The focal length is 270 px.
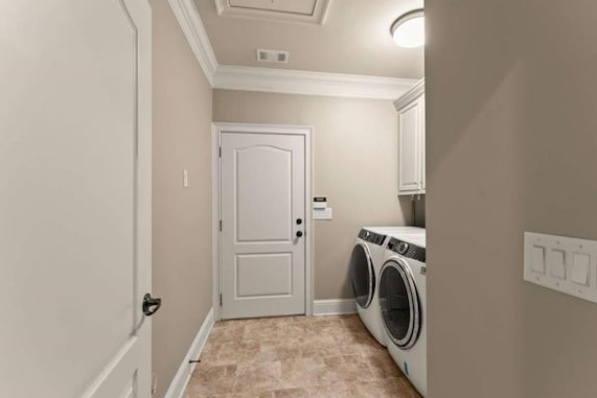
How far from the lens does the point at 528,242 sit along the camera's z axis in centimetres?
62

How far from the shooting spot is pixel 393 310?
1.89 metres

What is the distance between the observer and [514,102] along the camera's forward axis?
2.12 feet

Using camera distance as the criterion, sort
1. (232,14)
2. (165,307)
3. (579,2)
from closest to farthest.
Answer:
(579,2), (165,307), (232,14)

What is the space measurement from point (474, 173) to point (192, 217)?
191 cm

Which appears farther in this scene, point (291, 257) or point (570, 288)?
point (291, 257)

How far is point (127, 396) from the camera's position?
0.81m

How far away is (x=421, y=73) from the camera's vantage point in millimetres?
2774

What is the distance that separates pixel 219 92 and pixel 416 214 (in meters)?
2.49

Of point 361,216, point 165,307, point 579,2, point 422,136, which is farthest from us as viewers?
point 361,216

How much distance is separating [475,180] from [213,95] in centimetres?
263

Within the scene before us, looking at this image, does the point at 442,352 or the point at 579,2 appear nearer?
the point at 579,2

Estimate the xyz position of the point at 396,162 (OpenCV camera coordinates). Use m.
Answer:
(1.12, -0.41, 3.01)

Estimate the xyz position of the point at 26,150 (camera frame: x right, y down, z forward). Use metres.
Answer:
(-0.46, -0.08, 0.48)

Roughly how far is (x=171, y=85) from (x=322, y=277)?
7.34 feet

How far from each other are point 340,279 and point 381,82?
2.19 metres

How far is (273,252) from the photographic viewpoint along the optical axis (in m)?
2.89

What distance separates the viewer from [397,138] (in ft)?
9.81

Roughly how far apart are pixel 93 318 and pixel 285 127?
2.46 meters

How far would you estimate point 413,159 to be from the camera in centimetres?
264

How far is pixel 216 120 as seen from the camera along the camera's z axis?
110 inches

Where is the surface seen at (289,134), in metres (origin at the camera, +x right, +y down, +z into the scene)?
(-0.09, -0.69, 2.88)

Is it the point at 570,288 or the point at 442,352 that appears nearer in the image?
the point at 570,288
